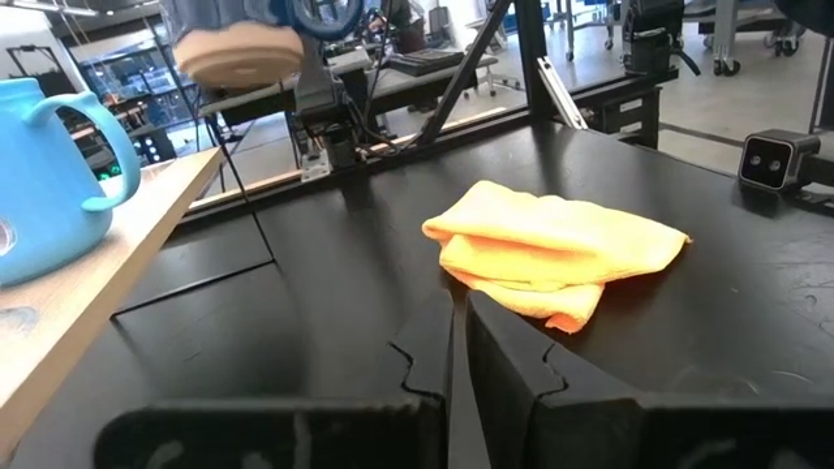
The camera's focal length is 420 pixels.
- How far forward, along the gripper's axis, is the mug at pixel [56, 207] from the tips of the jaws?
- Roughly 4.2 inches.
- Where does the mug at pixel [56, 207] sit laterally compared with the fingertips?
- 7.7 inches left.
